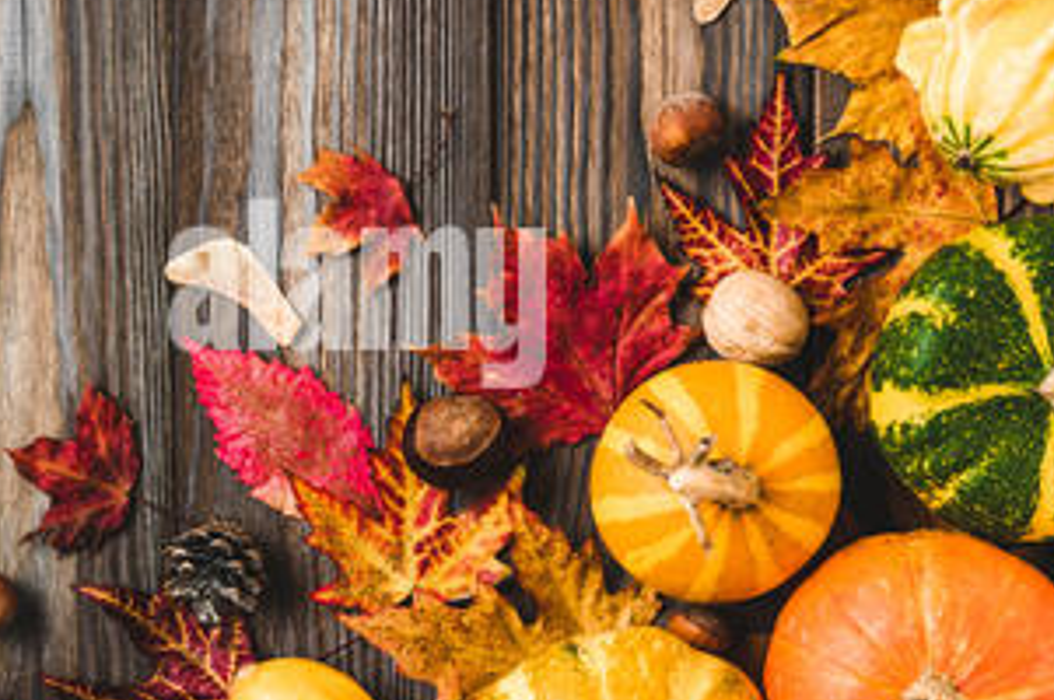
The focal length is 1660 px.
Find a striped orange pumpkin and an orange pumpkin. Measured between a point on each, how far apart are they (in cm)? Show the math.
Striped orange pumpkin: at (716, 481), depth ≈ 46.5 cm
Orange pumpkin: at (929, 687), depth ≈ 46.3 cm
Gap across the image ≈ 8.2 cm
Depth gap = 46.5 − 46.3 = 0.2 cm
Straight-line distance = √(gap across the image² + depth gap²) = √(8.2² + 0.2²) = 8.2 cm
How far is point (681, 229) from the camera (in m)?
0.528
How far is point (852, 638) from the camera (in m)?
0.474
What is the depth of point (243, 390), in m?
0.541
